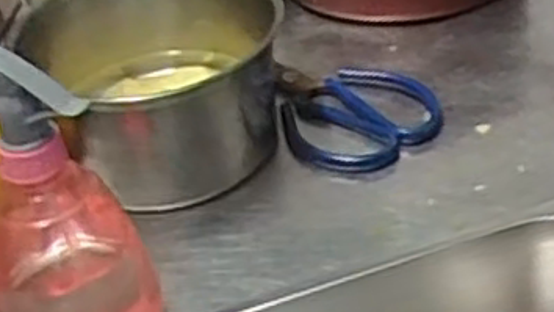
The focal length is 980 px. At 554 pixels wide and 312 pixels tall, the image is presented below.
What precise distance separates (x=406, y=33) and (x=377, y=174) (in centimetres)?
16.8

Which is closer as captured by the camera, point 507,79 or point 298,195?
point 298,195

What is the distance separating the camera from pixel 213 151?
2.005 feet

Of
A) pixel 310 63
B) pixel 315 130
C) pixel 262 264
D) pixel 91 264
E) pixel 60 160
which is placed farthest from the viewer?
pixel 310 63

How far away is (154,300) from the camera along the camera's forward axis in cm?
54.2

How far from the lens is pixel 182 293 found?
22.27 inches

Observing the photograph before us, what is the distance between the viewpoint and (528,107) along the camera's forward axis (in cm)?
66.0

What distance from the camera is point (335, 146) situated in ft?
2.143

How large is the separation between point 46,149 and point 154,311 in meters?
0.131

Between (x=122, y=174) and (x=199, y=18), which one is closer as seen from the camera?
(x=122, y=174)

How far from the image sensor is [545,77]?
686 millimetres

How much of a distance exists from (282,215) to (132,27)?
7.90 inches

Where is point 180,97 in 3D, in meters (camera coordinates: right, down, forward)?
(-0.056, -0.033, 0.566)

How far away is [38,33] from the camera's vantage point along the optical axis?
67.4 cm

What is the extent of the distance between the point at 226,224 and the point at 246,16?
0.183m

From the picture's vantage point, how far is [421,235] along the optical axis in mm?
576

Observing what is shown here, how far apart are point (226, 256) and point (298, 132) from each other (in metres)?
0.126

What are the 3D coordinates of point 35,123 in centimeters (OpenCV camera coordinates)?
(-11.0, -1.5, 44.3)

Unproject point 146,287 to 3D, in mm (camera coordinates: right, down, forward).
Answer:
(-72, 72, 537)

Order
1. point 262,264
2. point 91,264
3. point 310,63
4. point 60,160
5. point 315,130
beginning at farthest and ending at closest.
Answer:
point 310,63
point 315,130
point 262,264
point 91,264
point 60,160

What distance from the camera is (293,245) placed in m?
0.586

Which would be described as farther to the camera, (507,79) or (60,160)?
(507,79)
